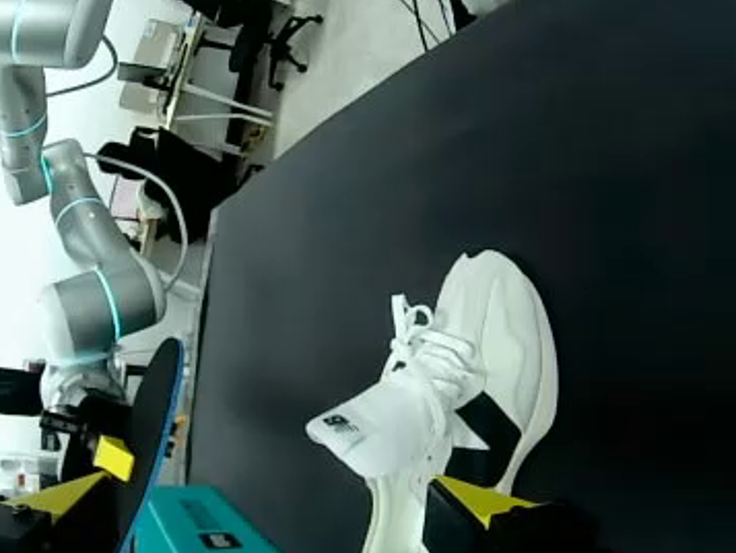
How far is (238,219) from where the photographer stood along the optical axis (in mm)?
959

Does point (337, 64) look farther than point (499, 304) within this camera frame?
Yes

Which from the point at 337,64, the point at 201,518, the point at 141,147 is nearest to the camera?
the point at 201,518

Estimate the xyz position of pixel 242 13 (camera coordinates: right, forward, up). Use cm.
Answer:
(-80.3, 269.7, 196.4)

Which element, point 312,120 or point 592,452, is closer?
point 592,452

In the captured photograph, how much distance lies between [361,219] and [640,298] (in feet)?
1.211

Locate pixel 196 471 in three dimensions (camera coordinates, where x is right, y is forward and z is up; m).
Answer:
(-0.383, 0.877, -0.452)

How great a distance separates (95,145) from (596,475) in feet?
11.920

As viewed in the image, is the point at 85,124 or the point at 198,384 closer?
the point at 198,384

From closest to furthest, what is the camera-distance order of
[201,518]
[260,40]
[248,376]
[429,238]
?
[429,238] < [201,518] < [248,376] < [260,40]

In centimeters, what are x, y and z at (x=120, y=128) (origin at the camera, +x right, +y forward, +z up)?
(-192.0, 296.9, 125.5)

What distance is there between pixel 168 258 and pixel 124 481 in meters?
3.030

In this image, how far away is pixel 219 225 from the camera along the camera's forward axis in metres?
1.080

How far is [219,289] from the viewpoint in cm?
96.9

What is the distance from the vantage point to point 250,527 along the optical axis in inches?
24.26

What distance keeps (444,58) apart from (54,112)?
3.480 meters

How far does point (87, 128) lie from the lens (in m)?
2.803

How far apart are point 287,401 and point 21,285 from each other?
2884 mm

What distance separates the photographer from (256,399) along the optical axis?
70.5cm

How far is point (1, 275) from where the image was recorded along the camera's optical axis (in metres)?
2.271

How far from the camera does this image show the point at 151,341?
2.961 meters

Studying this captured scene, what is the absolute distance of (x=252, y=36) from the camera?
275.1 cm

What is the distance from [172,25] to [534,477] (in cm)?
428.8
